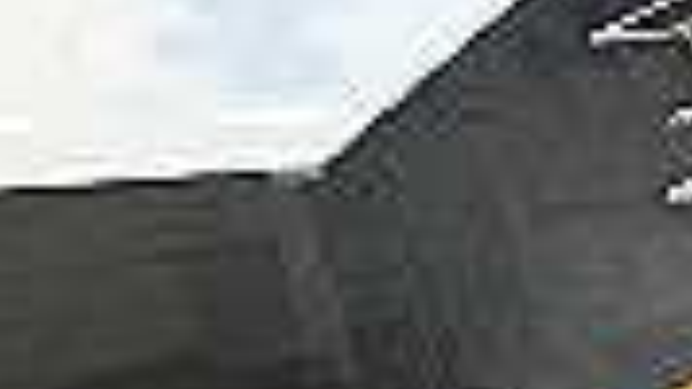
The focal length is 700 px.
the surface at 478,112 camera distance = 1.49 m
shallower of the surface at 509,206 and the surface at 672,19 = The surface at 509,206
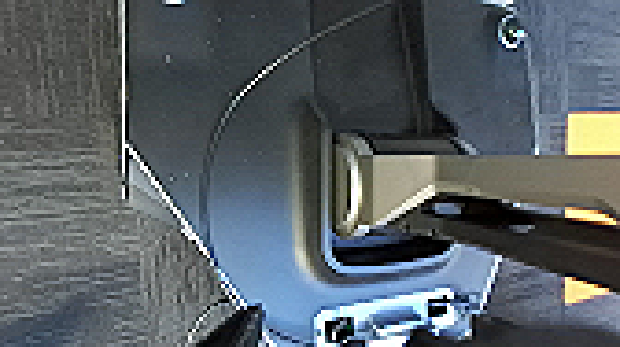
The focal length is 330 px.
the surface at 426,38 camera distance = 0.51 m
shallower of the surface at 441,300 and the surface at 429,182 = The surface at 429,182
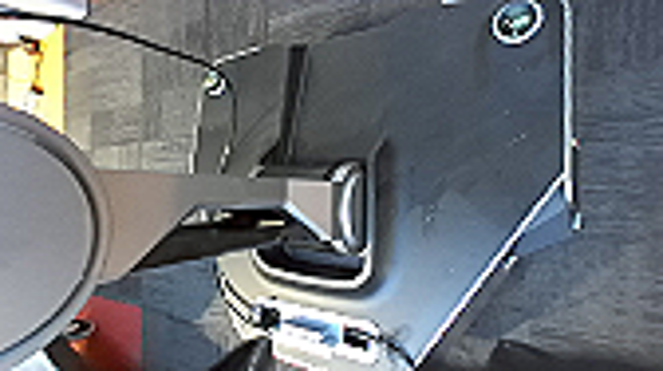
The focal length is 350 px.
the surface at 215,45 camera distance = 1.11 m
shallower of the surface at 195,88 and the surface at 522,183 = The surface at 522,183
